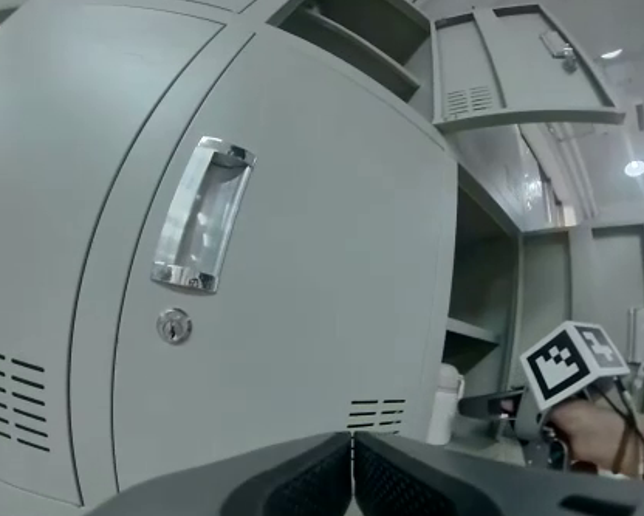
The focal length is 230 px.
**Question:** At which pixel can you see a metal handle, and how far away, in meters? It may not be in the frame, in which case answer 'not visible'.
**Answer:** (203, 213), 0.151 metres

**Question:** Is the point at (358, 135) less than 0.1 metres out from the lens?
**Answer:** no

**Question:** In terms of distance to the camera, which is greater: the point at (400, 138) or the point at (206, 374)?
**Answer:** point at (400, 138)

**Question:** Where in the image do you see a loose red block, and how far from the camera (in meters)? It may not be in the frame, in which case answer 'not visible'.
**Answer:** not visible

